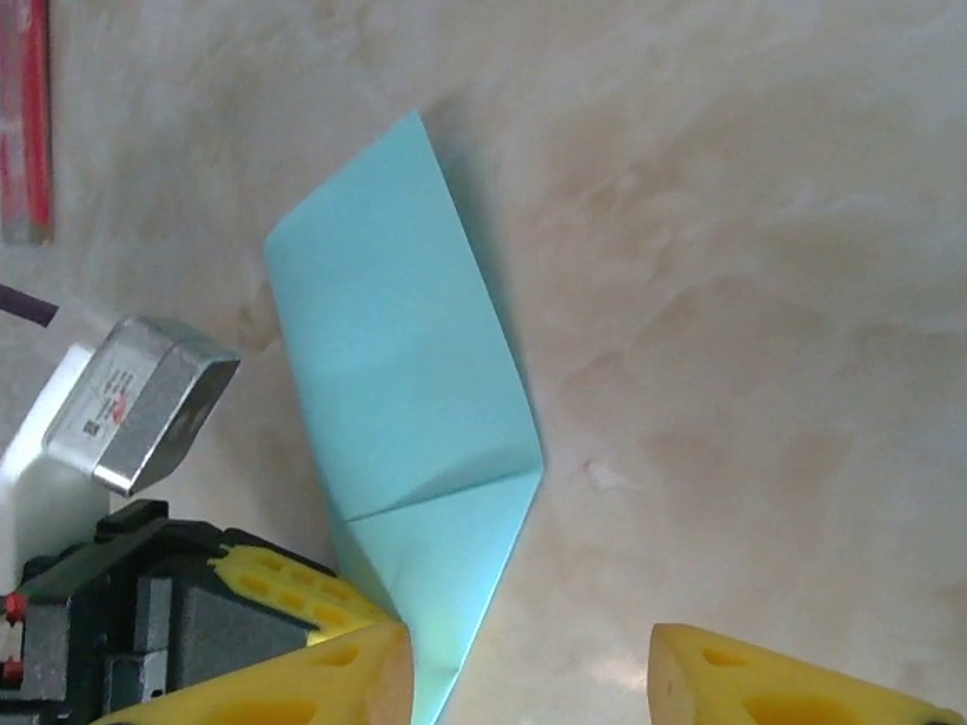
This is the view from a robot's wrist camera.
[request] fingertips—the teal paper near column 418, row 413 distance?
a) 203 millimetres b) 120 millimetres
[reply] b) 120 millimetres
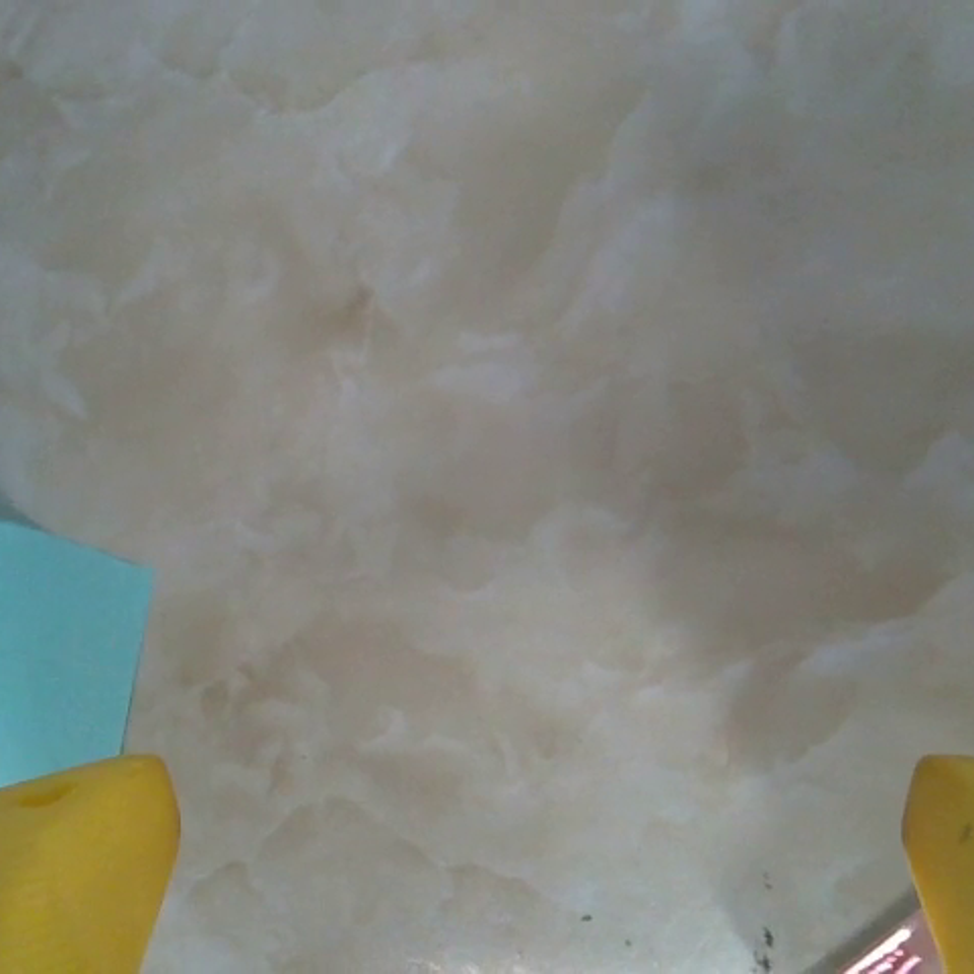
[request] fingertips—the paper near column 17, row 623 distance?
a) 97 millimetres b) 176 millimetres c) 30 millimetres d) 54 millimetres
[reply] b) 176 millimetres
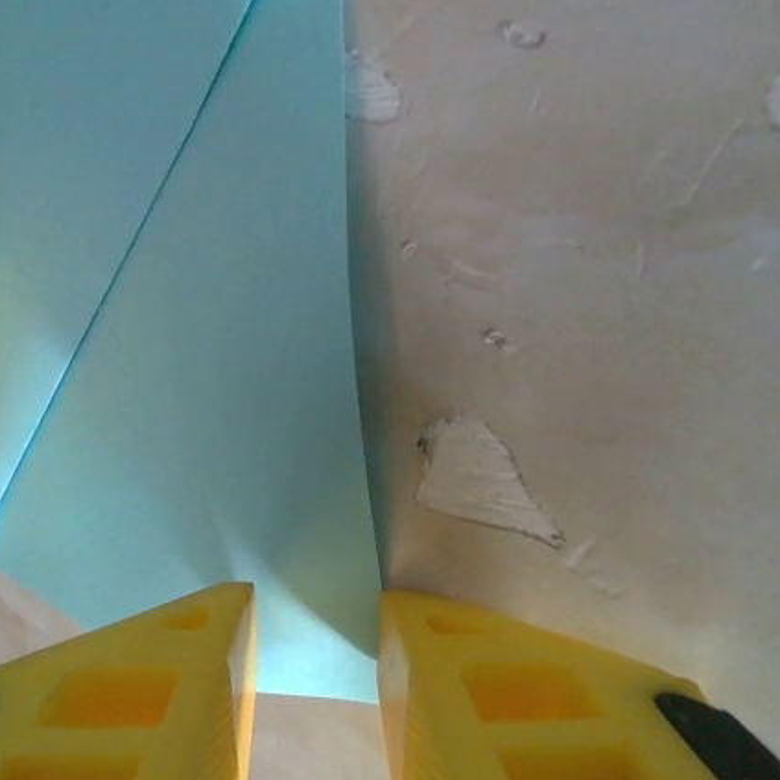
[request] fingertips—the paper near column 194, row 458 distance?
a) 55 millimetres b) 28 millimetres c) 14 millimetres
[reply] b) 28 millimetres
